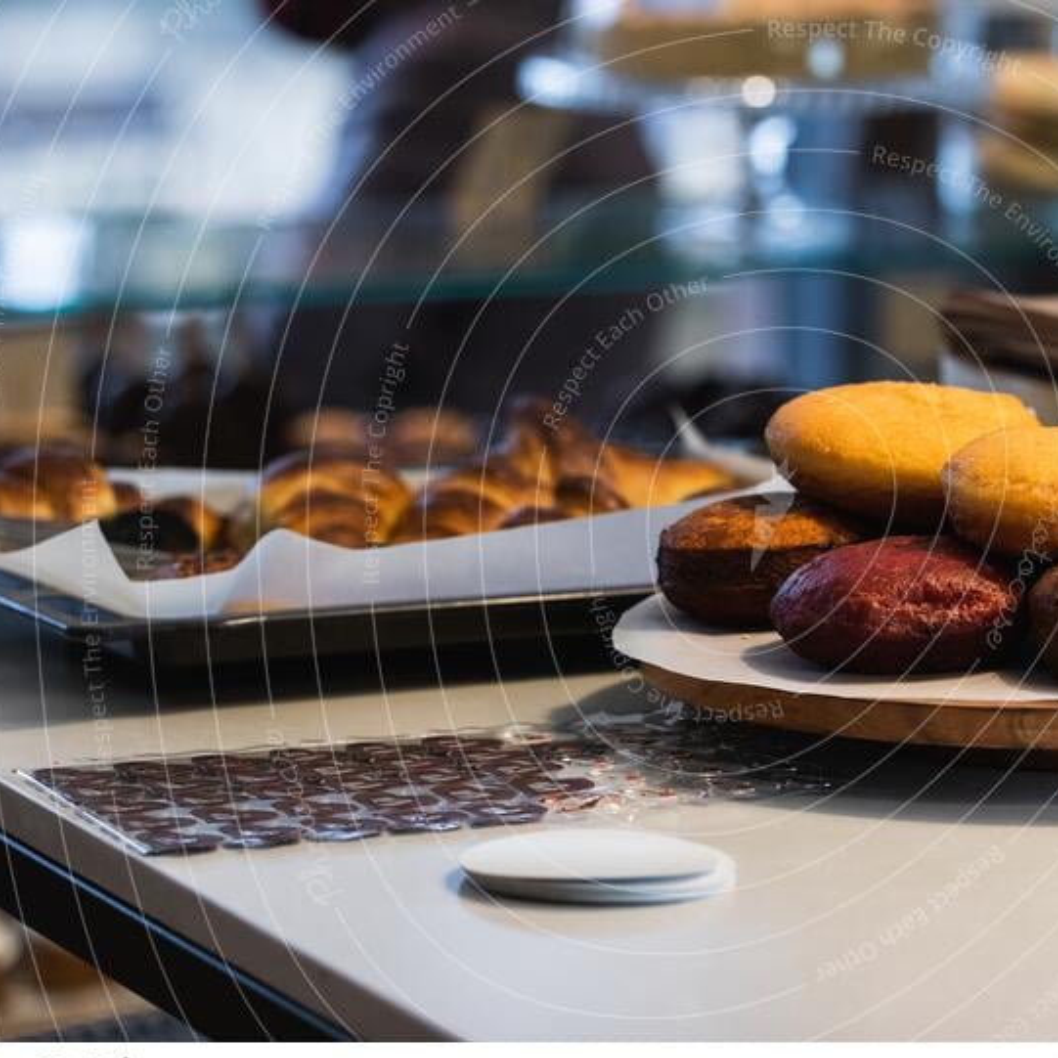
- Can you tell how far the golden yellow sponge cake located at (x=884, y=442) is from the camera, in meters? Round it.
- 1.19 meters
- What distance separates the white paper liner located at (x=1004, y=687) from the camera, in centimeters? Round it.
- 112 centimeters
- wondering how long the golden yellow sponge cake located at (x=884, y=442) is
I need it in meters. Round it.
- 0.09 meters
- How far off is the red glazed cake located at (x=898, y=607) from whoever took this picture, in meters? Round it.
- 1.12 meters
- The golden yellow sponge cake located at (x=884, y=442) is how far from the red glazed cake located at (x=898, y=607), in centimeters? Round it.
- 9 centimeters
